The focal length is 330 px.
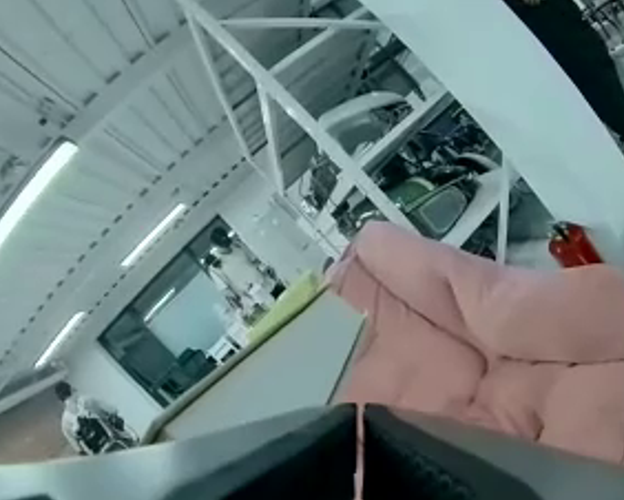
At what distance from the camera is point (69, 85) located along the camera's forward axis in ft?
6.657

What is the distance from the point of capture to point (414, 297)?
0.844 m

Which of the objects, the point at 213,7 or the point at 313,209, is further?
the point at 313,209

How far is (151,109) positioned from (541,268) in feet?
11.452

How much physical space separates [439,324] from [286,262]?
14.606 feet

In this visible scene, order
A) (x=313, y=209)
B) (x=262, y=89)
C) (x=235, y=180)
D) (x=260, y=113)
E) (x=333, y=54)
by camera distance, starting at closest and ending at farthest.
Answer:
1. (x=262, y=89)
2. (x=333, y=54)
3. (x=260, y=113)
4. (x=313, y=209)
5. (x=235, y=180)

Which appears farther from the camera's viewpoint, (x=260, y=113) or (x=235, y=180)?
(x=235, y=180)

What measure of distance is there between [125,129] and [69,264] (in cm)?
222.8

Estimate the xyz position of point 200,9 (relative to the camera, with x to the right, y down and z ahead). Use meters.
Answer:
(-0.407, -0.821, 0.992)

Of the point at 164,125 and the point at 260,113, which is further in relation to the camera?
the point at 164,125

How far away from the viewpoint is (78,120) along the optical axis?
7.563 feet

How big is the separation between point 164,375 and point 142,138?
3.614m

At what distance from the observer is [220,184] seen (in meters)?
5.054

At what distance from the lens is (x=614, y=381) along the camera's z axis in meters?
0.395

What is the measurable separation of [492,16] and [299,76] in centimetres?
72.8

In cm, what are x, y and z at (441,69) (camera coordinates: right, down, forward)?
(41.5, -59.7, 96.1)

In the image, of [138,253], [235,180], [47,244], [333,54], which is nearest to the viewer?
[333,54]

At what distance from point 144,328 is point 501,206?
5289 millimetres

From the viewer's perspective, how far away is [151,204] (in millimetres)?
4493

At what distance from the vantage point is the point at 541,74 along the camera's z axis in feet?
2.640

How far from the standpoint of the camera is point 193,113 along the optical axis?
3.740 meters

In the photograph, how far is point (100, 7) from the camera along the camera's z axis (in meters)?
1.702

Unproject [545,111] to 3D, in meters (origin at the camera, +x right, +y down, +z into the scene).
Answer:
(0.703, -0.425, 0.824)
